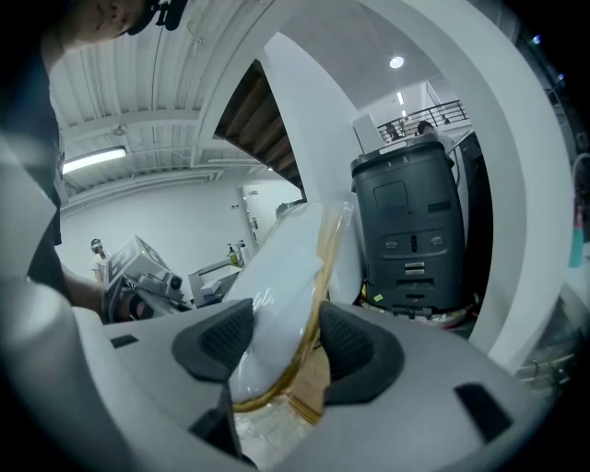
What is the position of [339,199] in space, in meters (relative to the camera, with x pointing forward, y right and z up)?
(0.895, 0.355, 0.245)

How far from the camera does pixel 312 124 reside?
81.3cm

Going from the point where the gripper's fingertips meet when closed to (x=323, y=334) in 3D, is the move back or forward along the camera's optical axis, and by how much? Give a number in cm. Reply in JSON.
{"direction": "back", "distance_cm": 2.1}

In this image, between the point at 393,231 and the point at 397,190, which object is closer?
the point at 397,190

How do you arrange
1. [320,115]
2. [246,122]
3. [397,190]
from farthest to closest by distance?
[246,122], [320,115], [397,190]

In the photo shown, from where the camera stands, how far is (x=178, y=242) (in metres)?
2.427

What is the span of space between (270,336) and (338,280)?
80.8 cm

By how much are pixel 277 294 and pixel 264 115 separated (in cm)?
224.2

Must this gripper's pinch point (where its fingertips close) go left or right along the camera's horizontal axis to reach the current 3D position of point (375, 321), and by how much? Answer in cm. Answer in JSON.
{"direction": "right", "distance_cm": 5.1}

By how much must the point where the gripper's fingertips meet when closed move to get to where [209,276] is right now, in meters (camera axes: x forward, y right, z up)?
(0.962, -0.651, -0.291)

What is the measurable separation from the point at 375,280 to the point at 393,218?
1.258 feet

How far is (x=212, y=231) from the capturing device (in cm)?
290.9

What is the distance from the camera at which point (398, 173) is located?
0.525 meters

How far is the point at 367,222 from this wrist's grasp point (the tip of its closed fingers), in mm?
789

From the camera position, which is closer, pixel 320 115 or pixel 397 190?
pixel 397 190

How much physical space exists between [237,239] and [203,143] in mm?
2154

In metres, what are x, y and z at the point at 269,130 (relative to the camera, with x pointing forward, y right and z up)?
(1.751, -0.259, 1.547)

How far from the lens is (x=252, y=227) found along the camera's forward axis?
3518mm

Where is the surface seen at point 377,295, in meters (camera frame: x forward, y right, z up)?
(0.732, 0.556, -0.370)

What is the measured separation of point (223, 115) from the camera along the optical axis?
152.9 centimetres

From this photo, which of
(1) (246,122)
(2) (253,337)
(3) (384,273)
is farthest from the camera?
(1) (246,122)

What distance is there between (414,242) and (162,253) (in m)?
3.524

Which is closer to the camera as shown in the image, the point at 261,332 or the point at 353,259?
the point at 261,332

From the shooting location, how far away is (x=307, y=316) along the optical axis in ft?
0.302

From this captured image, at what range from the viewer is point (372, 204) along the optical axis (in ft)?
2.169

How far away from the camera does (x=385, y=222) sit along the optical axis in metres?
0.628

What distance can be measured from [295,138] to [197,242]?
9.400ft
